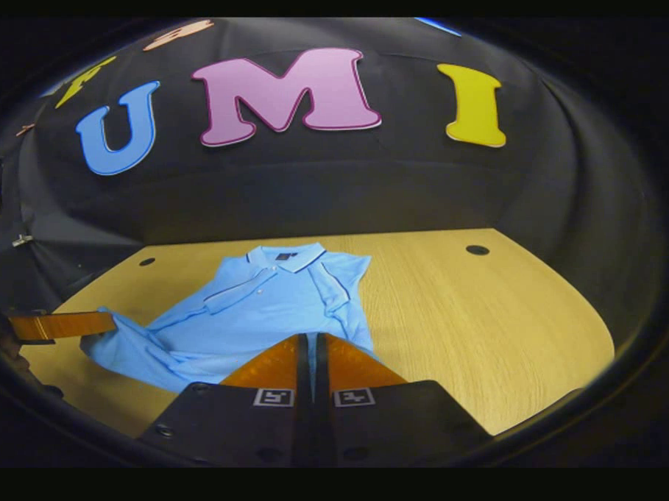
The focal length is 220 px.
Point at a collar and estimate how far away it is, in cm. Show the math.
Position in the image: (260, 257)
Opposite edges: (248, 261), (319, 256)
Size in the image = √((319 − 248)² + (261 − 256)²) = 71 px
True size ≈ 16.5 cm
Distance = focal length × true size ÷ size in the image = 220 × 16.5 ÷ 71 = 51.1 cm
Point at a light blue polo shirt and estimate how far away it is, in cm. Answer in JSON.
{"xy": [280, 292], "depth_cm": 39.9}
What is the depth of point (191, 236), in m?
0.637
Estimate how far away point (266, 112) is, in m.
0.365
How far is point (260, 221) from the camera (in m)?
0.597
